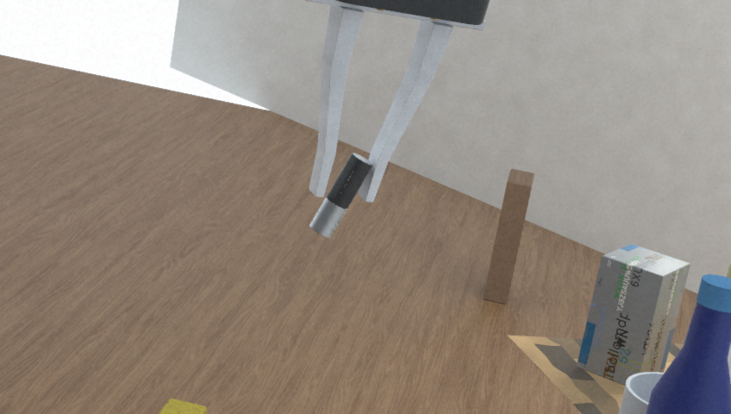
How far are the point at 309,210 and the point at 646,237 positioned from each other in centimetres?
107.5

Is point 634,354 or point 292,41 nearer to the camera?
point 634,354

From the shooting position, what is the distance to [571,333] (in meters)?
3.998

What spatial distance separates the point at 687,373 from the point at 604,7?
379.9 centimetres

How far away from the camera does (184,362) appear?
3.351 metres

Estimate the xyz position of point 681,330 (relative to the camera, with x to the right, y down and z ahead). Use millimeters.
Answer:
(898, 352, 4180)

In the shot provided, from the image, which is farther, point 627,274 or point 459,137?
point 459,137

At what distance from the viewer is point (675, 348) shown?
5.197 feet

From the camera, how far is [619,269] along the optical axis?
1.438m

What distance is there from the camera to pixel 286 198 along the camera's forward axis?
187.61 inches

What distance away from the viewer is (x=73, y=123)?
5205 millimetres

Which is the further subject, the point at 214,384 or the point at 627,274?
the point at 214,384

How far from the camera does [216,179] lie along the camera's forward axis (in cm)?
483.6

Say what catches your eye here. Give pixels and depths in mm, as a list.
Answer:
- box (632, 313): 1437 mm

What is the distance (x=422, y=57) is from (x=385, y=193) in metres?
4.204

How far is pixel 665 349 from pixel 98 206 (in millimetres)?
3063

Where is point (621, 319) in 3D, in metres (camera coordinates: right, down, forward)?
(0.252, 0.110, 1.444)

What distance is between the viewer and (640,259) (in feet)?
4.781
